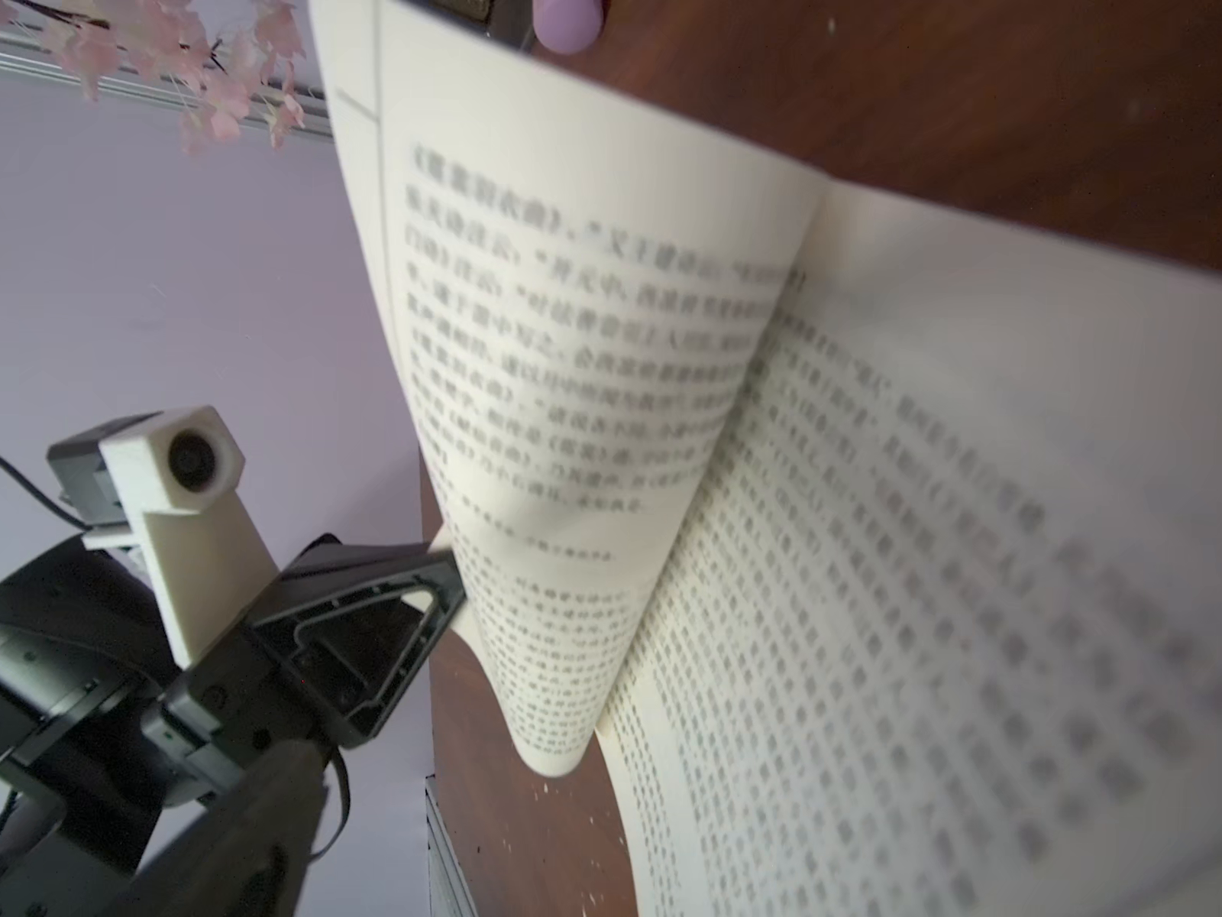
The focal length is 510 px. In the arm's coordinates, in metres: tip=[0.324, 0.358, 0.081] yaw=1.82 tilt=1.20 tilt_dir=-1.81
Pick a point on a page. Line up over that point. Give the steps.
Page: at (1064, 399)
Going straight down, the gripper lands at: (794, 694)
Error right in the image ≈ 0.047 m
Error up in the image ≈ 0.060 m
Image right, in the arm's axes = (cos(yaw), sin(yaw)) = (cos(1.82), sin(1.82)) = (-0.247, 0.969)
Image up, in the arm's axes = (-sin(yaw), cos(yaw)) = (-0.969, -0.247)
Move = error right · image right + error up · image up = 0.047 · (-0.247, 0.969) + 0.060 · (-0.969, -0.247) = (-0.070, 0.031) m
Target = tip + move = (0.324, 0.358) + (-0.070, 0.031) = (0.254, 0.389) m
Distance to move = √((-0.070)² + 0.031²) = 0.077 m
Lined up to begin with (within 0.02 m)? 0.077 ≥ 0.02, so no
